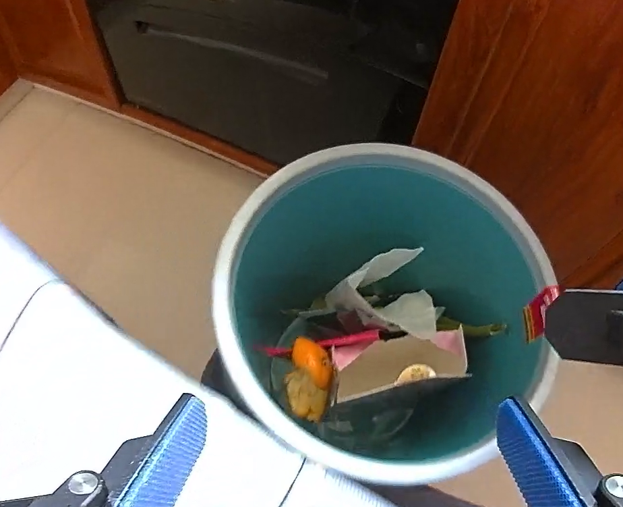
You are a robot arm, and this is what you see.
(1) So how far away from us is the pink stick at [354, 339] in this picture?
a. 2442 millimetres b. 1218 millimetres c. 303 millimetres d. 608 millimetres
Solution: c
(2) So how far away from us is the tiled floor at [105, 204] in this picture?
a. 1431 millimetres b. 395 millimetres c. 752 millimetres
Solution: c
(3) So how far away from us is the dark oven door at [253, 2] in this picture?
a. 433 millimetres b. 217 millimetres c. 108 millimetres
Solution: a
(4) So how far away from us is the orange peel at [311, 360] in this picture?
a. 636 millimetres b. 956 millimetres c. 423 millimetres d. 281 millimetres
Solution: d
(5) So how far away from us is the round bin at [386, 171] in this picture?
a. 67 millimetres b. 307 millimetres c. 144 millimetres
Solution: b
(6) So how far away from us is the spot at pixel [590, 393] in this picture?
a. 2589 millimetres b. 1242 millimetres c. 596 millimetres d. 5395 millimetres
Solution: c
